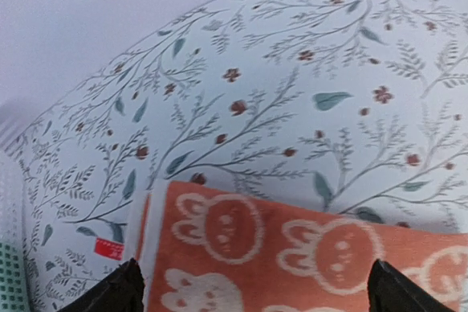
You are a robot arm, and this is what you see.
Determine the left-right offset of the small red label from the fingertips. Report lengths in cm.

Left: 13.6 cm

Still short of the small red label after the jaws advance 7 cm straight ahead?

Yes

